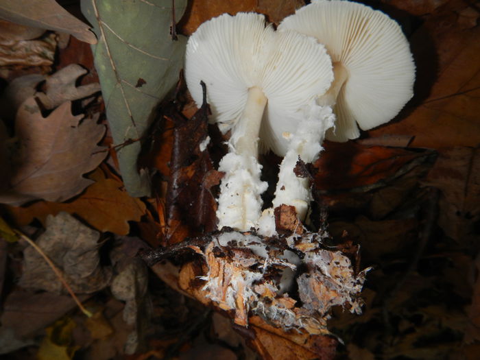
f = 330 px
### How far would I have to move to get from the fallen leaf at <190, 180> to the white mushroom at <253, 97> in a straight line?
Roughly 0.051 m in a straight line.

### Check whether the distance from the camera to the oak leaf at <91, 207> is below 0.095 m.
no

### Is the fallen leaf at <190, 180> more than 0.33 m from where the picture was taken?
no

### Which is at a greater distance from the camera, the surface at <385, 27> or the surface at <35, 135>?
The surface at <35, 135>.

